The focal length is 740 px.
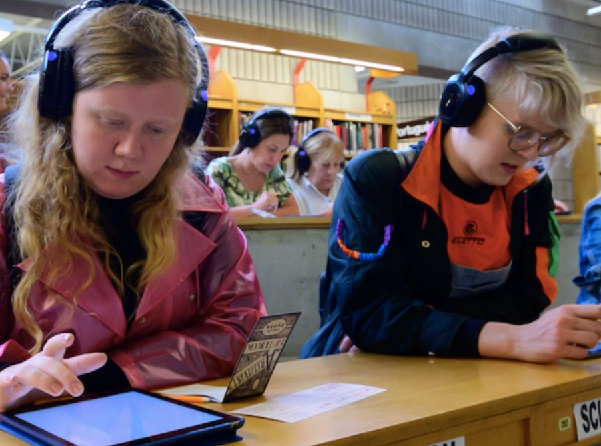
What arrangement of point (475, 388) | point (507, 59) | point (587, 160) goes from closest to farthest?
1. point (475, 388)
2. point (507, 59)
3. point (587, 160)

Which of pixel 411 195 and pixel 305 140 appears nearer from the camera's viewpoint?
pixel 411 195

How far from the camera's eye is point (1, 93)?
2894mm

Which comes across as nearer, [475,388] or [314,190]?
[475,388]

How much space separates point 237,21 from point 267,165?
8.52 ft

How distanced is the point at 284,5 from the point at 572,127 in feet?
17.8

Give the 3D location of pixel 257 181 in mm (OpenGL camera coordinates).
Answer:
(-241, 229, -4130)

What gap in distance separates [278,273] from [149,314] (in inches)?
75.4

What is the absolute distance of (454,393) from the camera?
1.10m

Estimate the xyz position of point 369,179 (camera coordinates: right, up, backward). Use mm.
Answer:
(145, 92, -1559)

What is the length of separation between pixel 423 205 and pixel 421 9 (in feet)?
21.5

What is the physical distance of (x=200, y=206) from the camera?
53.5 inches

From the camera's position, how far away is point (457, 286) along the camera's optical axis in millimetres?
1614

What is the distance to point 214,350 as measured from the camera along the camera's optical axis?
124 cm

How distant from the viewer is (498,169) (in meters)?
1.56

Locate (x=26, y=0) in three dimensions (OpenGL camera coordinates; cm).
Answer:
(-185, 150, -501)

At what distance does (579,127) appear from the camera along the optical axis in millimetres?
1521

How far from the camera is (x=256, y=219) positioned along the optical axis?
3058 millimetres

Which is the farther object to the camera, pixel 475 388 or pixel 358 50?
pixel 358 50

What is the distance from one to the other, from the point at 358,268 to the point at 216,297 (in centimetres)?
33

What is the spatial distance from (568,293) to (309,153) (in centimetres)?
175

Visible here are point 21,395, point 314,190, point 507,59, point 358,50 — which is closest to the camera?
point 21,395

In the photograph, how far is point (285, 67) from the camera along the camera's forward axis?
7617mm
